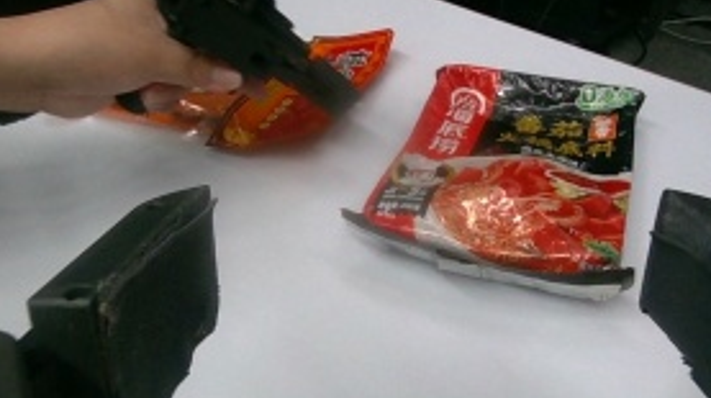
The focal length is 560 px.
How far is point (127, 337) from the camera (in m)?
0.068
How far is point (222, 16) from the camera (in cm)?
30.2
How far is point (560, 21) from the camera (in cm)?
160.5
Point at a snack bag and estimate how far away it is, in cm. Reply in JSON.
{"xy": [496, 201], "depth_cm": 30.2}
